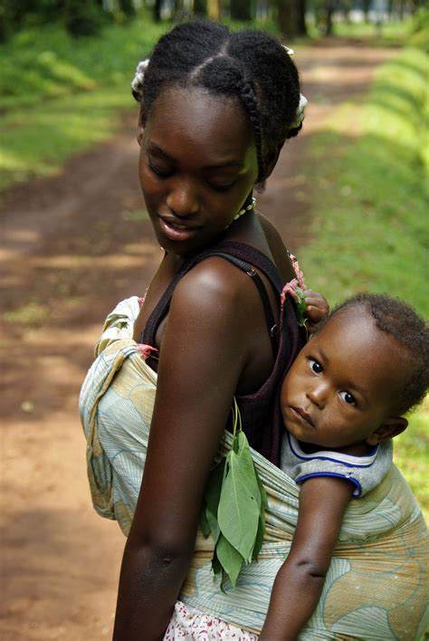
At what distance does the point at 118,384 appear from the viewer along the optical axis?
171 cm

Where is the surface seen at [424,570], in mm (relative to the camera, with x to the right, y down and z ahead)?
(460, 547, 1741)

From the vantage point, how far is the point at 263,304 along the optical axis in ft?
5.29

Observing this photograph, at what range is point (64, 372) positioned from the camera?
18.1 ft

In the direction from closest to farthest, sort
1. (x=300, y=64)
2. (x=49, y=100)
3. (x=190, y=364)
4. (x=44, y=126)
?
1. (x=190, y=364)
2. (x=44, y=126)
3. (x=49, y=100)
4. (x=300, y=64)

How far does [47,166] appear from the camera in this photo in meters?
10.9

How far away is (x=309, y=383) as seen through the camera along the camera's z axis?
5.46 feet

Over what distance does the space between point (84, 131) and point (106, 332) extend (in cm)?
1149

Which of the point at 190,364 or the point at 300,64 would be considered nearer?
the point at 190,364

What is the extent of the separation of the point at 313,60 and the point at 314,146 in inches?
521

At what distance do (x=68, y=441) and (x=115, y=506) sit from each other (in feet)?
9.24

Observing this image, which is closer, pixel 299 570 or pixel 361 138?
pixel 299 570

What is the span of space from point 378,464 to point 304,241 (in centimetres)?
656

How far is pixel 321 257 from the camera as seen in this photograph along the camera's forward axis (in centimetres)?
736

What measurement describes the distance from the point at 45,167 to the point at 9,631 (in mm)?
8437

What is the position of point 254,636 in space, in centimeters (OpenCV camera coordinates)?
(8, 66, 167)

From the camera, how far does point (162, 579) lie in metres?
1.63

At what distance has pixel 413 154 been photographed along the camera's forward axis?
1233cm

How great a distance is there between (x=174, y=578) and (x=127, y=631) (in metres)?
0.17

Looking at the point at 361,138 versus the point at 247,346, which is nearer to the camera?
the point at 247,346

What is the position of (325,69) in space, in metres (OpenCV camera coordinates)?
(3.16, -7.15, 22.67)

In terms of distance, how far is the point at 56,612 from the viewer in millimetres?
3256

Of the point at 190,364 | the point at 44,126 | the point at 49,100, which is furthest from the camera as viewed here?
the point at 49,100
